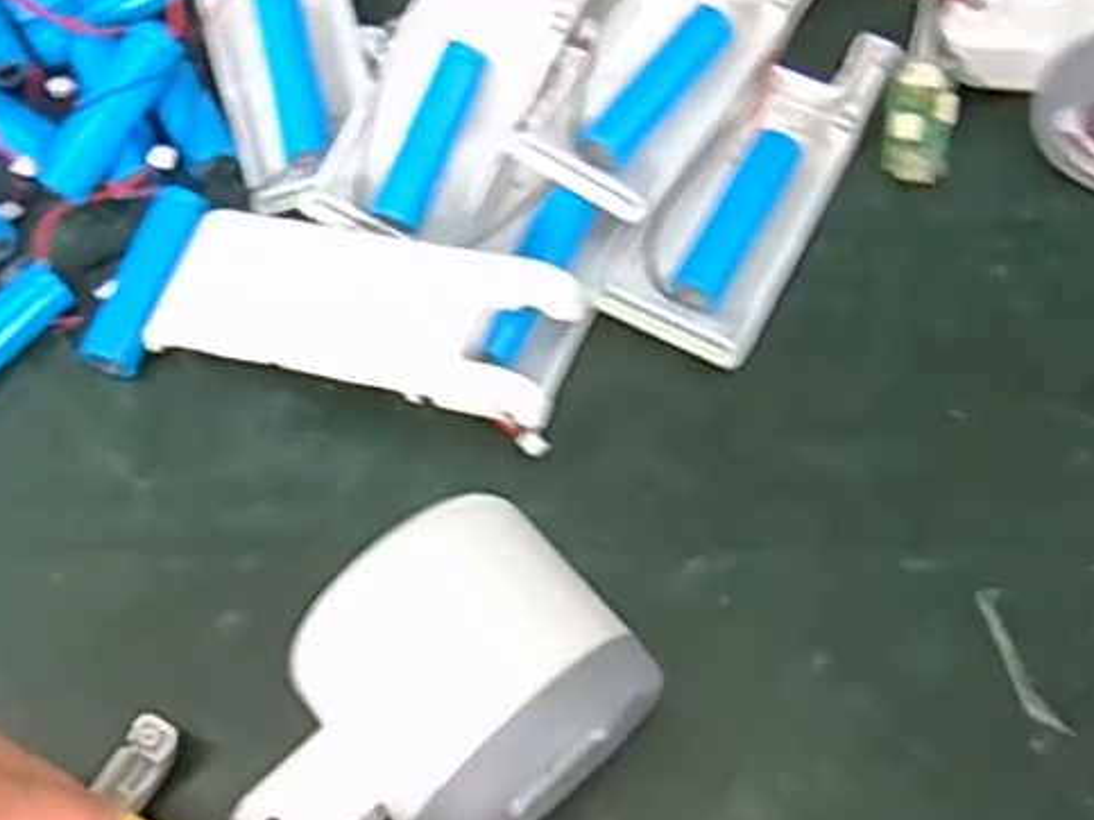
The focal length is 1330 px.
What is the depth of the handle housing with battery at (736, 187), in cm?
34.3
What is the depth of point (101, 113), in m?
0.340
